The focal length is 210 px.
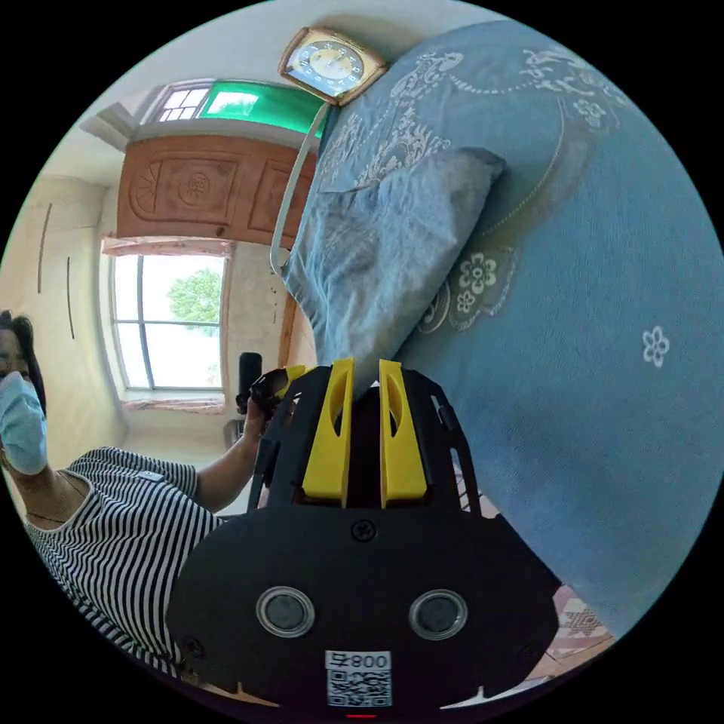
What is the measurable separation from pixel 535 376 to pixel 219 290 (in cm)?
361.4

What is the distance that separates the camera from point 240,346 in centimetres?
321.0

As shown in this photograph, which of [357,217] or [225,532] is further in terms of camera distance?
[357,217]

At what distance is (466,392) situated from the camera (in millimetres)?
190

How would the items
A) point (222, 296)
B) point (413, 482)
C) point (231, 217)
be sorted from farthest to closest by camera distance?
point (222, 296)
point (231, 217)
point (413, 482)

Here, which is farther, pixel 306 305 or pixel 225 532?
pixel 306 305

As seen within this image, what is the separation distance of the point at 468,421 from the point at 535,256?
0.161m

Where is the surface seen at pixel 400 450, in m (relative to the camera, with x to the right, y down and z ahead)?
(0.014, 0.030, 0.072)

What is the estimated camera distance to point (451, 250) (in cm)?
18.7

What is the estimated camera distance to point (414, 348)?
0.257 metres

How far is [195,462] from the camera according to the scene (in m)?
2.981

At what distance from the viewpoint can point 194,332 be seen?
285.5cm

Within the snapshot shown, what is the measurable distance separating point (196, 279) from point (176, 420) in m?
2.638

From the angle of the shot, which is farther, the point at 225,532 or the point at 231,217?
the point at 231,217

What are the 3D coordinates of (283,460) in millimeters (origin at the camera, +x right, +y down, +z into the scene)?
(-26, 32, 66)

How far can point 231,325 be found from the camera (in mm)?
2962

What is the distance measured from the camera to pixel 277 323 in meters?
3.306

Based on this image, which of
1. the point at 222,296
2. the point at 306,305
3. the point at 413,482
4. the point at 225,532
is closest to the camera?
the point at 225,532

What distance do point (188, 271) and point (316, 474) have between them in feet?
11.963

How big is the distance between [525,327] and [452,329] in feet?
0.259

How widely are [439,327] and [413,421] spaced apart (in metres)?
0.170

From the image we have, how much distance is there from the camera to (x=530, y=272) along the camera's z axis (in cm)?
13.1

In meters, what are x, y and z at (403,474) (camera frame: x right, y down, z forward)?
(0.014, 0.035, 0.064)
